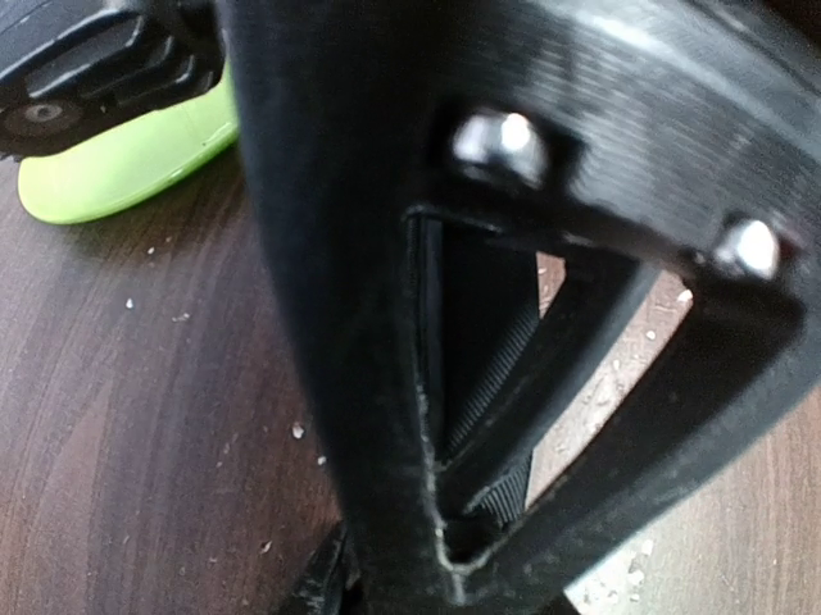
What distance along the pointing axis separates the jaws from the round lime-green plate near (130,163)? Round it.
4 in
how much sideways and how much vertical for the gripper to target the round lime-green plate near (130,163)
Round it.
Left 5 in, up 3 in
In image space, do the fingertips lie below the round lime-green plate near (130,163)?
Yes
